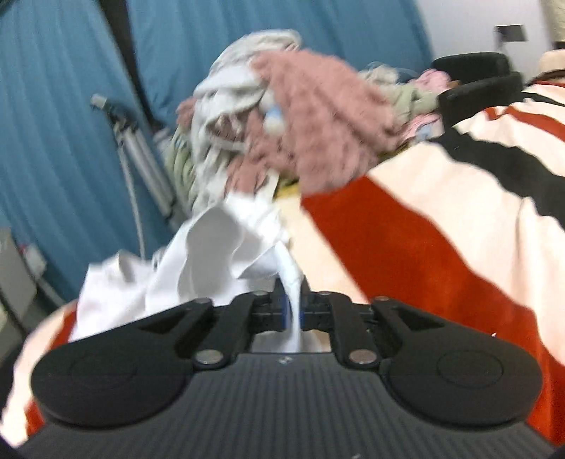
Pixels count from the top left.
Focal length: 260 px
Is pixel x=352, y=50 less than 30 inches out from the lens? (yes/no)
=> No.
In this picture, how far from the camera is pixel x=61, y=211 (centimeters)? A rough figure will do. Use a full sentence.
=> The distance from the camera to pixel x=61, y=211 is 106 centimeters.
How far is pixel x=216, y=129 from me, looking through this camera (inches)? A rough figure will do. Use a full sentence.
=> In camera coordinates, pixel x=216, y=129 has a depth of 30 inches.
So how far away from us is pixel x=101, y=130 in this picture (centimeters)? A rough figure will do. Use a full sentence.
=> Pixel x=101, y=130 is at a depth of 102 centimeters.
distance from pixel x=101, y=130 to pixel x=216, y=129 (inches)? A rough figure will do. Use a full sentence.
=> The actual distance between pixel x=101, y=130 and pixel x=216, y=129 is close to 30 inches.
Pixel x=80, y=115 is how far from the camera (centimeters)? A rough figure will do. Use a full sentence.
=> Pixel x=80, y=115 appears at a camera distance of 95 centimeters.
